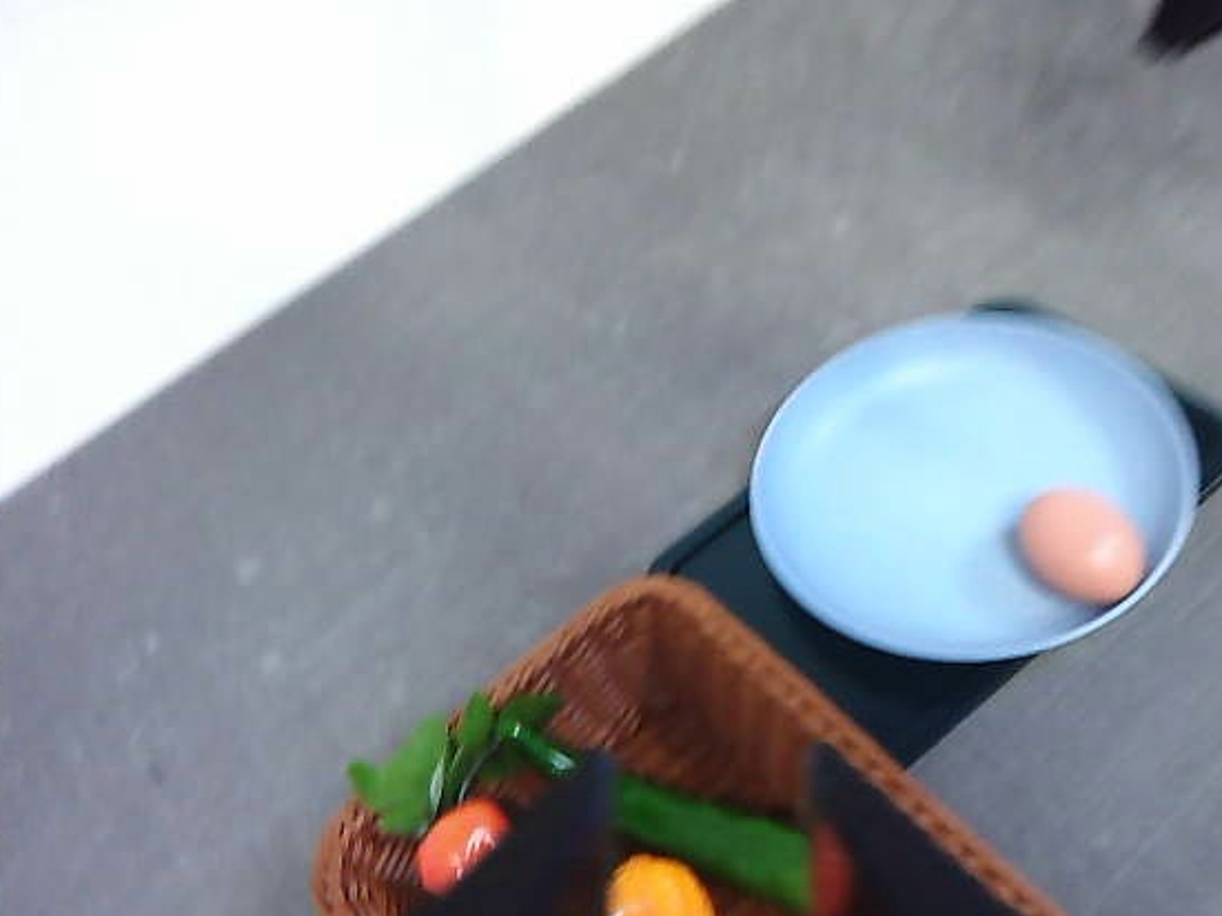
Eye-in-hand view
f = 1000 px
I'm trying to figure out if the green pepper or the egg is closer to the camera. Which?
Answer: The green pepper
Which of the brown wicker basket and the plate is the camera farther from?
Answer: The plate
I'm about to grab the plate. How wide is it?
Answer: 0.207 m
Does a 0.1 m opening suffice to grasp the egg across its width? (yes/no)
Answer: Yes
